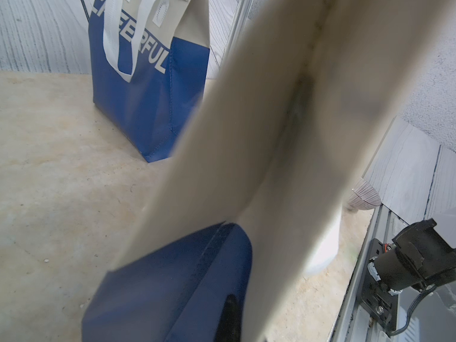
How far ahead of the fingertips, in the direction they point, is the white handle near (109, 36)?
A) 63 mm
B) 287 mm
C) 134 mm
B) 287 mm
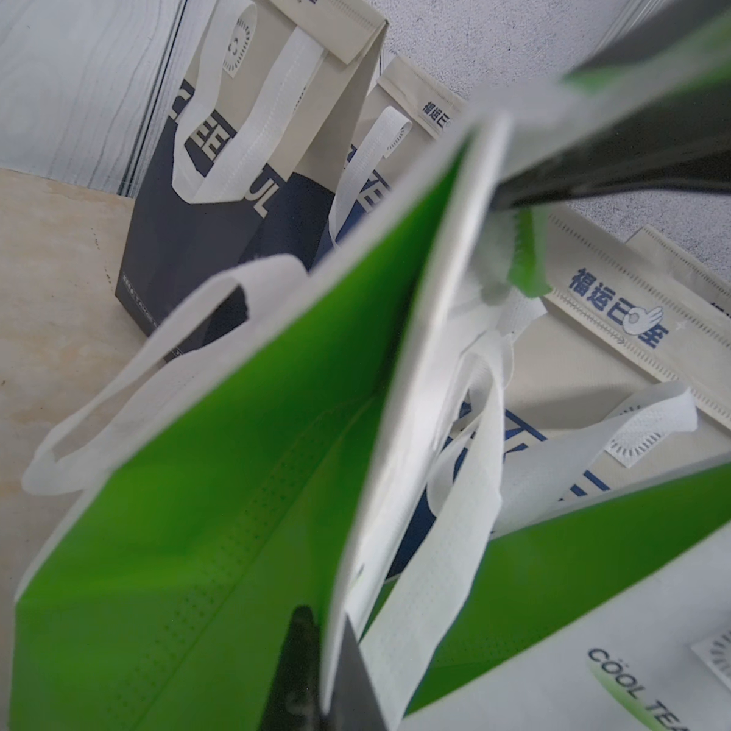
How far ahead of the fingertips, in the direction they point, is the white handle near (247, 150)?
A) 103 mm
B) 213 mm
B) 213 mm
